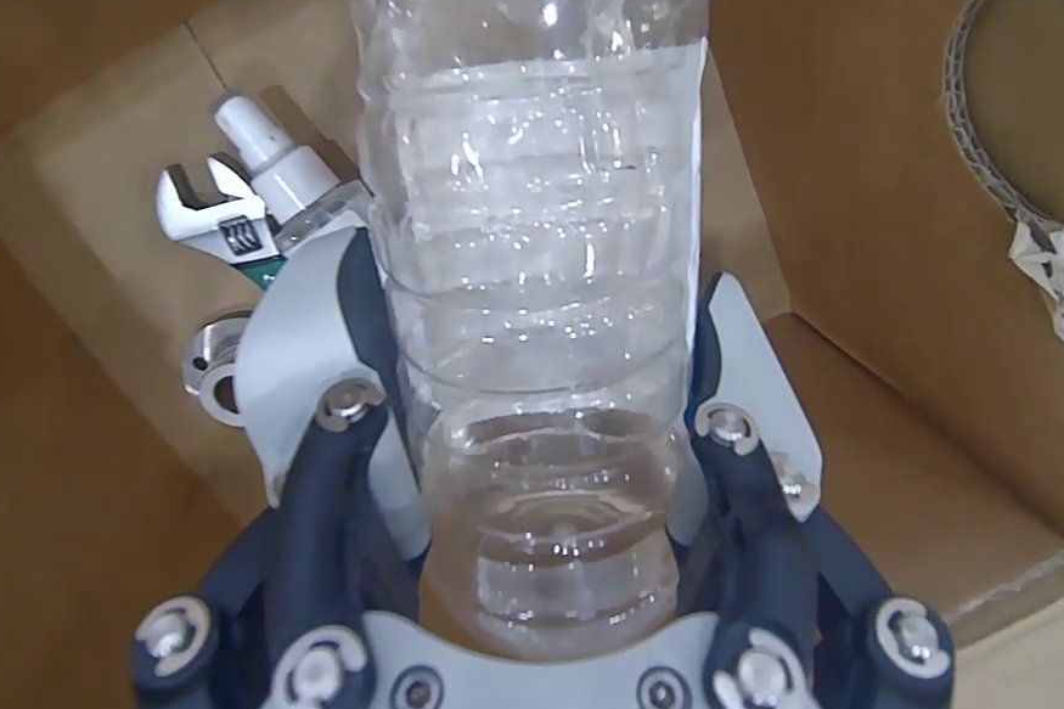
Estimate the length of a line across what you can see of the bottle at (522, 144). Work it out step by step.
True span ~ 6.0 cm
Edges: (360, 159), (699, 128)
Span in pixels = sqrt((699 - 360)**2 + (159 - 128)**2) = 340 px
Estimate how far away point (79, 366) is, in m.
0.239
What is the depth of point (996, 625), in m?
0.150
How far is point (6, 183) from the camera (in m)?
0.221
